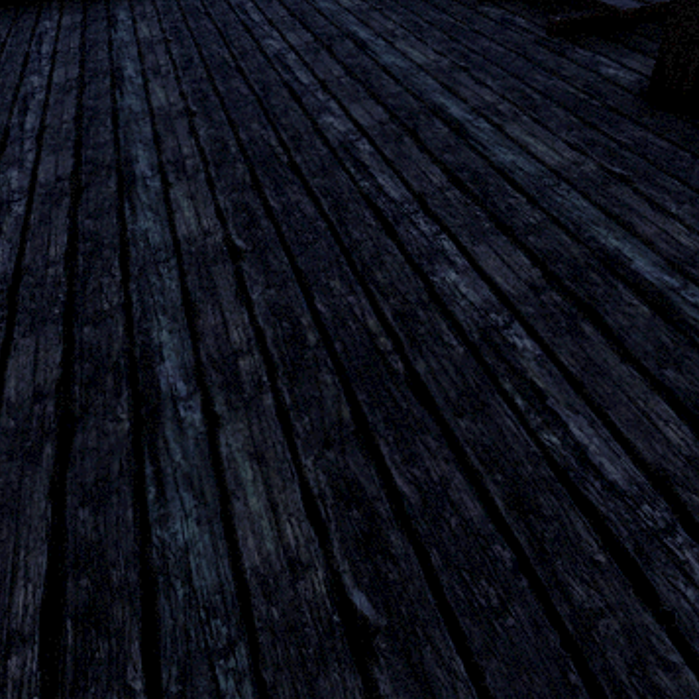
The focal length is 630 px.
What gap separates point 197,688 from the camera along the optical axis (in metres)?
1.41

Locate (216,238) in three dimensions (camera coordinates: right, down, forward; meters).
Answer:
(-0.66, -0.53, 3.16)

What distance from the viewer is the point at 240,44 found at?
231 inches

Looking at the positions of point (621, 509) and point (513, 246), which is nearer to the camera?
point (621, 509)

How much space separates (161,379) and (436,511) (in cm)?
115

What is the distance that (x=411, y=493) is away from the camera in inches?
73.2

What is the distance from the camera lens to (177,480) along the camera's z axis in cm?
193

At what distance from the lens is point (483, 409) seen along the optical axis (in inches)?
84.1

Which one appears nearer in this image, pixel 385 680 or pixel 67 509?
pixel 385 680

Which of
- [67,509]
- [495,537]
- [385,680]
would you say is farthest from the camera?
[67,509]

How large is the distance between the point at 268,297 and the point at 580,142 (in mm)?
2175

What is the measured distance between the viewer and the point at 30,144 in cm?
429

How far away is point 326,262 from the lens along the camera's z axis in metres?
2.93

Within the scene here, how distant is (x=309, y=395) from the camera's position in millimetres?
2224

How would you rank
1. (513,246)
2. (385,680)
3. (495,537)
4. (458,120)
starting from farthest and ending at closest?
(458,120), (513,246), (495,537), (385,680)

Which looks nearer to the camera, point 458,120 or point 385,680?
point 385,680

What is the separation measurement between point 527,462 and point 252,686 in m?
1.05

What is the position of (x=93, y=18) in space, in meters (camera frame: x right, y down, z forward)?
(-2.70, -3.40, 6.99)

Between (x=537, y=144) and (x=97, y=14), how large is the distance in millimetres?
5526

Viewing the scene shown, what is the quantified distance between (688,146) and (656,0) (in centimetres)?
222

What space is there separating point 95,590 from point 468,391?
1.35 meters

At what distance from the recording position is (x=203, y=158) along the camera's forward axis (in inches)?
157

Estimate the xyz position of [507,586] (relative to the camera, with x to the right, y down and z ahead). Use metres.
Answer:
(0.41, 0.63, 1.60)
